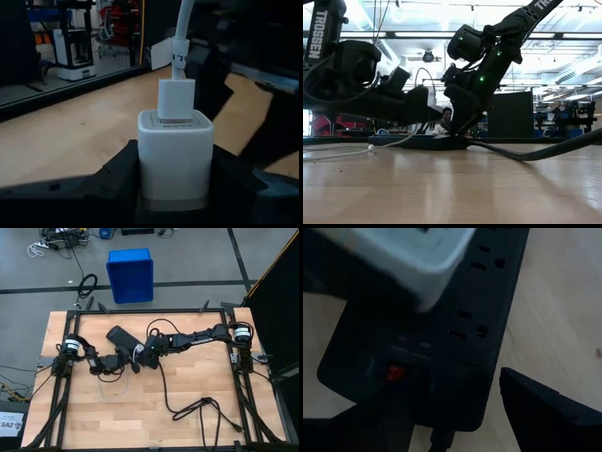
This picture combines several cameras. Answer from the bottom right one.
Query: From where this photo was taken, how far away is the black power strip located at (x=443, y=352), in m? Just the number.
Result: 0.100
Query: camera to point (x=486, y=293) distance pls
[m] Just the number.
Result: 0.109
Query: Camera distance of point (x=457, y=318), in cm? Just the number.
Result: 10.4
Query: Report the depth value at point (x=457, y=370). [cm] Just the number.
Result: 10.0
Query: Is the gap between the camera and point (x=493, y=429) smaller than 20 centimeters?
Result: Yes
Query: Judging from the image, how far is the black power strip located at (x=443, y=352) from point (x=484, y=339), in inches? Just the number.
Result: 0.9
